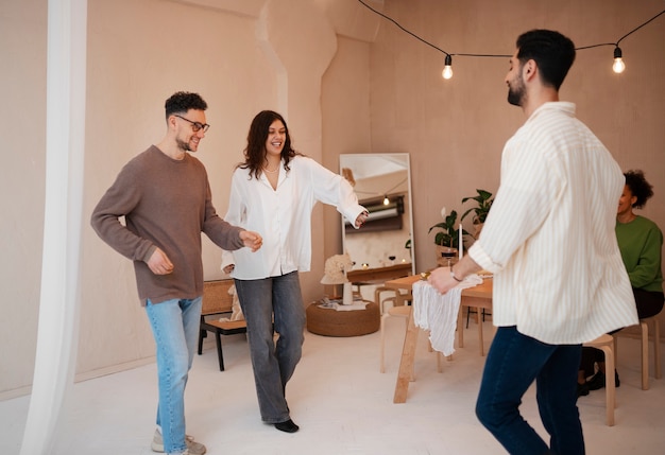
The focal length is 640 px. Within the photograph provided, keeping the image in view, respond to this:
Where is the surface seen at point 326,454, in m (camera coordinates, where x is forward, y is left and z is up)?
(3.28, 0.03, -1.16)

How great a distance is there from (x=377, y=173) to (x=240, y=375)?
3.15 meters

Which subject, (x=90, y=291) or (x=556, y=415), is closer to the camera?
(x=556, y=415)

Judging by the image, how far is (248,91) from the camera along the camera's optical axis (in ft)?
19.6

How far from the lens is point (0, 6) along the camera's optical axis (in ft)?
13.3

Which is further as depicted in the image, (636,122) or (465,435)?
(636,122)

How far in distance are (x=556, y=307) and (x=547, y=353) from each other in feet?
0.60

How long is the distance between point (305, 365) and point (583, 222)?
331cm

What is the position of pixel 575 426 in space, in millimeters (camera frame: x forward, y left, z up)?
(2270, -861, -708)

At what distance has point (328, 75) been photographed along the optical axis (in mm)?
7039

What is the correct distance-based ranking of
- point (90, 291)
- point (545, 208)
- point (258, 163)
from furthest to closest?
1. point (90, 291)
2. point (258, 163)
3. point (545, 208)

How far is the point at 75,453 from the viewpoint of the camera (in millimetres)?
3365

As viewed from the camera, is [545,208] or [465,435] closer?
[545,208]

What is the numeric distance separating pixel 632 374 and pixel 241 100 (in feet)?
13.0

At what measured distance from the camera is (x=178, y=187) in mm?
3125

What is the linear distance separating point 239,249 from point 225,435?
3.44 feet

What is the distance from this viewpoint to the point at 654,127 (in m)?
5.66

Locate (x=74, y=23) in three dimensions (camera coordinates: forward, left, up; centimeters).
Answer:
(280, 113, 89)

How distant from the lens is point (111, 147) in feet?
16.2

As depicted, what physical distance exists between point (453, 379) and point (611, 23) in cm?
365

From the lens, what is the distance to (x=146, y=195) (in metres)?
3.02

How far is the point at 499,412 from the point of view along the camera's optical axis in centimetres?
212

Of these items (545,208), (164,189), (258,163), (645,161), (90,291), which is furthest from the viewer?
(645,161)
